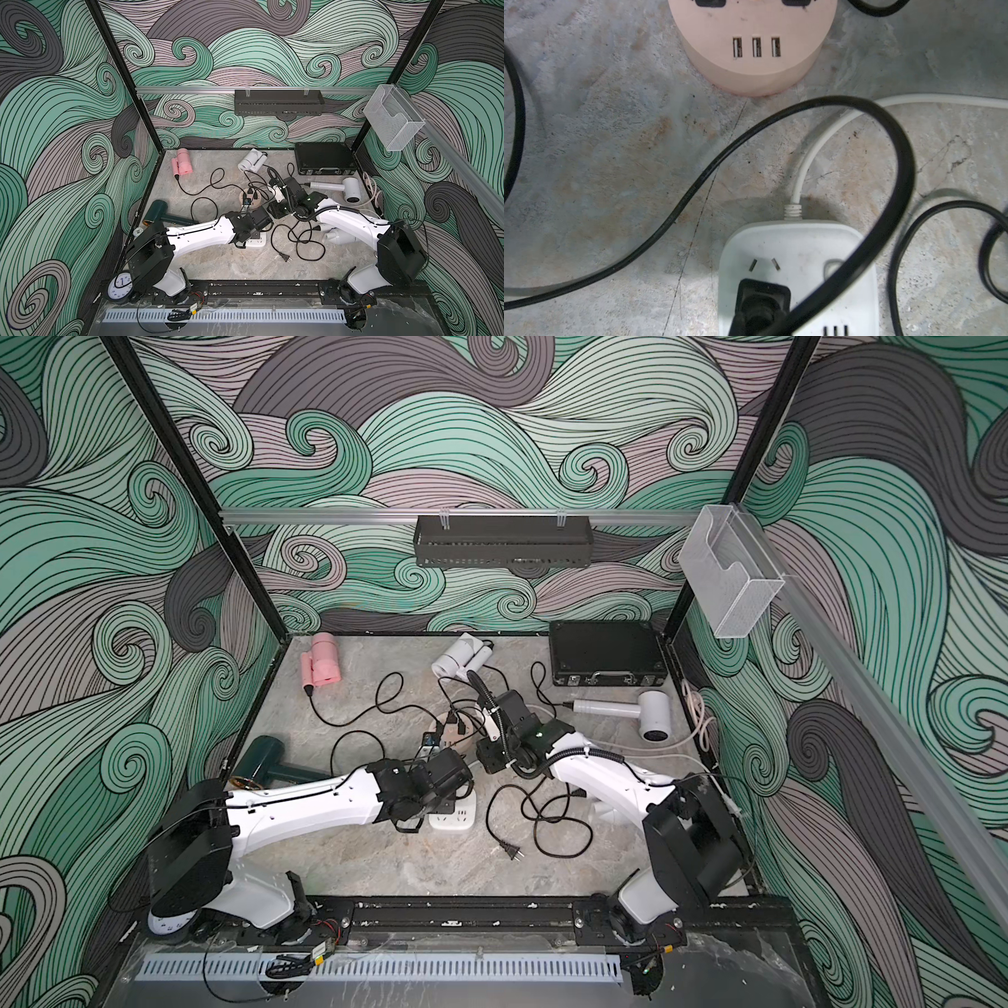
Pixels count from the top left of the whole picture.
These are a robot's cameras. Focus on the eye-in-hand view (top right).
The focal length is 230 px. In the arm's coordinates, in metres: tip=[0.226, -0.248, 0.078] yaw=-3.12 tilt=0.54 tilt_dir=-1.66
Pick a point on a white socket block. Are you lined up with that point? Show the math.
White socket block: pixel (798, 244)
Spot straight below the gripper: (759, 321)
Offset right in the image ≈ 0.026 m
Offset up in the image ≈ 0.023 m
Image right, in the arm's axes = (cos(yaw), sin(yaw)) = (cos(-3.12), sin(-3.12)) = (-1.000, -0.022)
Image up, in the arm's axes = (-sin(yaw), cos(yaw)) = (0.022, -1.000)
Move = offset right × image right + offset up × image up = 0.026 × (-1.000, -0.022) + 0.023 × (0.022, -1.000) = (-0.025, -0.024) m
Goal = tip + move = (0.226, -0.248) + (-0.025, -0.024) = (0.201, -0.272) m
Length of the move = √((-0.025)² + (-0.024)²) = 0.035 m
Lined up (within 0.02 m)? 0.035 ≥ 0.02, so no
